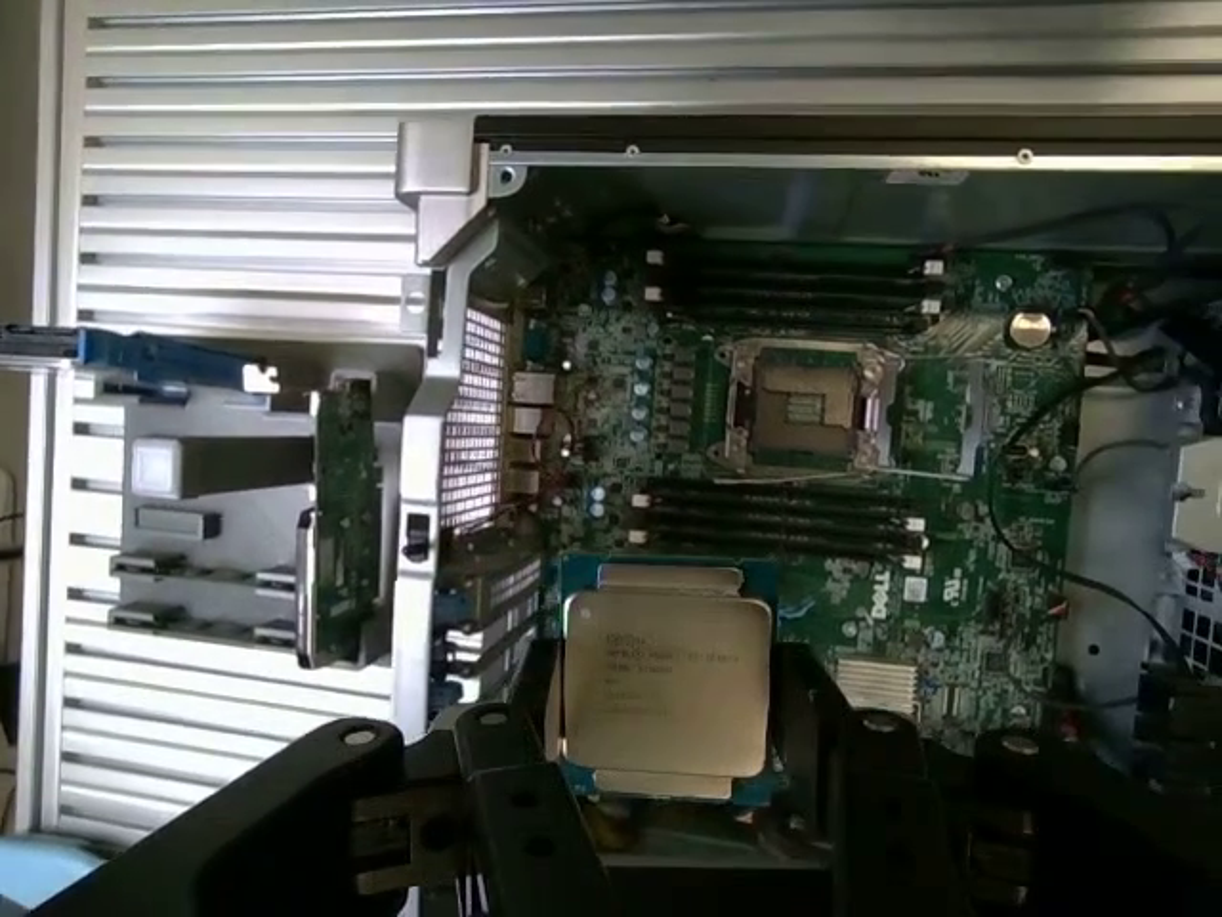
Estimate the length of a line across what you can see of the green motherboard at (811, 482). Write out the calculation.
Actual size ~ 28.8 cm
Edge pixels: (544, 458), (1067, 506)
Size in the image = sqrt((1067 - 544)**2 + (506 - 458)**2) = 525 px
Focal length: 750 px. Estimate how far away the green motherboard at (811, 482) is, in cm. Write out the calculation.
Depth = focal length * actual size / size in the image = 750 * 28.8 / 525 = 41.1 cm
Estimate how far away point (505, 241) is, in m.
0.330
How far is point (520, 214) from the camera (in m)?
0.330
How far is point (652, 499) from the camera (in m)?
0.426
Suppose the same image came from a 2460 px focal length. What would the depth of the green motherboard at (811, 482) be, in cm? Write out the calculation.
Depth = focal length * actual size / size in the image = 2460 * 28.8 / 525 = 134.9 cm
